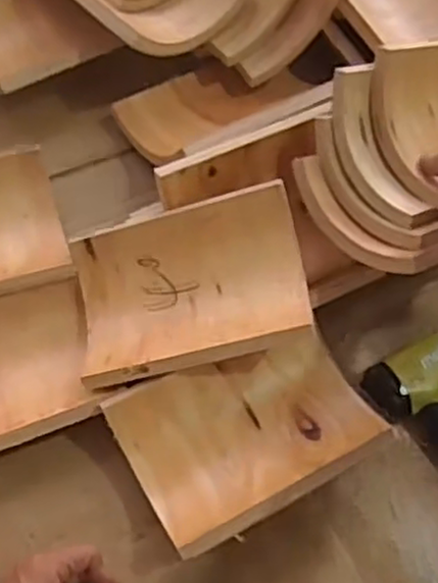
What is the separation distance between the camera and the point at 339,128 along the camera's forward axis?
0.634 m

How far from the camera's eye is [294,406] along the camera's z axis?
24.10 inches

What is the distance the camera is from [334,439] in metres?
0.595

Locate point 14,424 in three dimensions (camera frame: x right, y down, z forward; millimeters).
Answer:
(-169, 111, 584)

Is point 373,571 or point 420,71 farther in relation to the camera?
point 420,71

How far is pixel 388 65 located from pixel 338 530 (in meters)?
0.395

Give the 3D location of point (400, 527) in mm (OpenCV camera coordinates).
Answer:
(153, 201, 608)

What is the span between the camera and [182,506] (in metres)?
0.570

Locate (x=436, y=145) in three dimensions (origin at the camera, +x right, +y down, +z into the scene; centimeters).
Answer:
(19.6, -13.0, 68.6)

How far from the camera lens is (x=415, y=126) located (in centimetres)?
66.4

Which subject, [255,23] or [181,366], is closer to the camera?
[181,366]

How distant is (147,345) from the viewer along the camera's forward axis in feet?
2.028

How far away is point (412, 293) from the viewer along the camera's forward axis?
71.3 centimetres

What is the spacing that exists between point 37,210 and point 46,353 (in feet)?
0.468

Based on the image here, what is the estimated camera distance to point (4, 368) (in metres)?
0.641

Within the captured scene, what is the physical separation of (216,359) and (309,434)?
104mm

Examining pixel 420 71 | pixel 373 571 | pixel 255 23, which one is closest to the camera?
pixel 373 571

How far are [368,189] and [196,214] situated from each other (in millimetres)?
145

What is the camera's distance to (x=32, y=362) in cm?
64.7

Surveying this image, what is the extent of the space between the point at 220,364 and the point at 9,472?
20.6 centimetres

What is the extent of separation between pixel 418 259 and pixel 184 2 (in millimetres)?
349

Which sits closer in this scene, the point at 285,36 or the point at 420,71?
the point at 420,71

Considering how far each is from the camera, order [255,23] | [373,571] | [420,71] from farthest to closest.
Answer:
[255,23], [420,71], [373,571]
